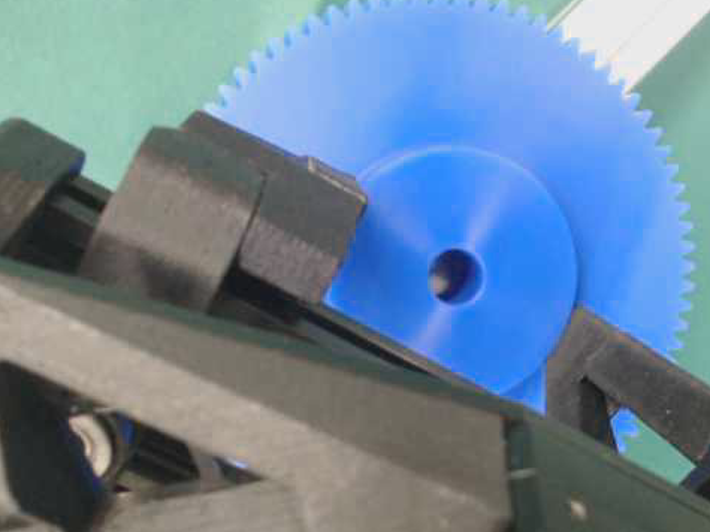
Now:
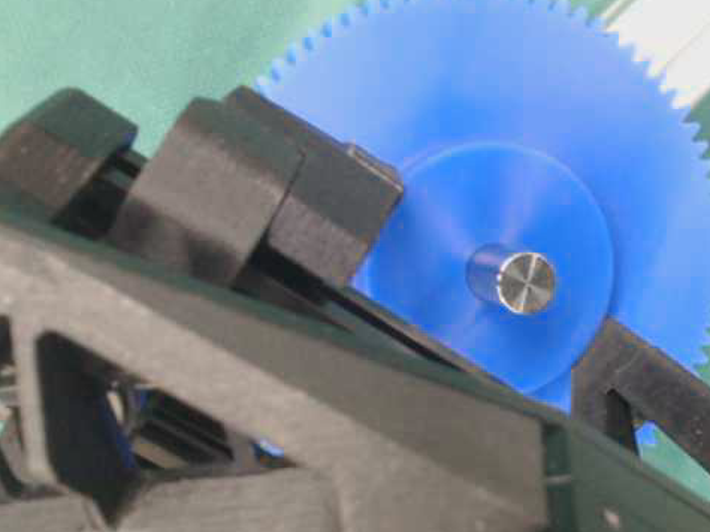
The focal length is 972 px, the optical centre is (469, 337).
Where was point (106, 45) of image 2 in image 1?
[146, 118]
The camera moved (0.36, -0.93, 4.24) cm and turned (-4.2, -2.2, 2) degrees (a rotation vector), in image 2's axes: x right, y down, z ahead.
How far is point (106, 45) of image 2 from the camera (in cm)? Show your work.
Match in image 1: (146, 118)
Lens distortion: small
With the camera's turn undone = (146, 118) rotated by (4.2, 2.2, -2) degrees = (173, 56)
Disparity in x = 173 - 106 = 67 px
Pixels from centre = 173 - 469 = -296 px
Depth = (focal length * move right - pixels from centre * move ahead) / disparity = (972 * 0.36 - (-296) * 4.24) / 67 = (349.92 - (-1255.04)) / 67 = 1604.96 / 67 = 24.0 cm
